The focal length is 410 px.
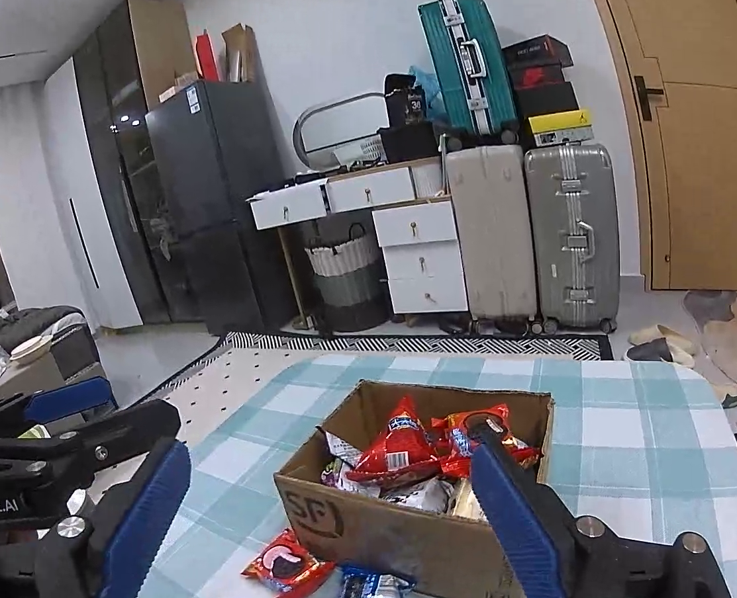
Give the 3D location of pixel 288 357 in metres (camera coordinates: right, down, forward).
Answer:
(-0.379, 0.277, 1.890)

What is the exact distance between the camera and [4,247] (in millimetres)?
2260

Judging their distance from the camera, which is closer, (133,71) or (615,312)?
(615,312)

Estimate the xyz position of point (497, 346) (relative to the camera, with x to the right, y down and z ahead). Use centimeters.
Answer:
(52.1, 18.1, 156.9)

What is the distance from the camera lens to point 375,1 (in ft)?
5.807

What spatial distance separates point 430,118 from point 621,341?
3.962 feet

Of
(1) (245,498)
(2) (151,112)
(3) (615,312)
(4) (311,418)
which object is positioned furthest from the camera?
(2) (151,112)

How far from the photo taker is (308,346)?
196.3cm

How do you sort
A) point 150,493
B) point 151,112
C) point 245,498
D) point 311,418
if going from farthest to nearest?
point 151,112, point 311,418, point 245,498, point 150,493

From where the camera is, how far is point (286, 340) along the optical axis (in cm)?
209.7

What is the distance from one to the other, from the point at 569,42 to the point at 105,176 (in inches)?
118.50

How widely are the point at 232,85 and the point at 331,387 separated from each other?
2046 millimetres

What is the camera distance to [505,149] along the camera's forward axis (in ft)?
4.698

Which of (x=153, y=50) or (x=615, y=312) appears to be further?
(x=153, y=50)

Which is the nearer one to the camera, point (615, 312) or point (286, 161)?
point (615, 312)

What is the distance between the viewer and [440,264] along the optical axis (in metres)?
1.714

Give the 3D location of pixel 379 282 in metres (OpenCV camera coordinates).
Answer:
(0.053, -0.079, 1.993)

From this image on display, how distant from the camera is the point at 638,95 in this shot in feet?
4.770

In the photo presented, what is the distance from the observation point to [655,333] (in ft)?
4.097

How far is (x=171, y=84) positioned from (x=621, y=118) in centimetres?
257.5

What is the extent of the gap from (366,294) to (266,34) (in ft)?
5.679

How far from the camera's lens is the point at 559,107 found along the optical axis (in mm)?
1380

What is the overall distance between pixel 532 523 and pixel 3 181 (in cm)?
382.3
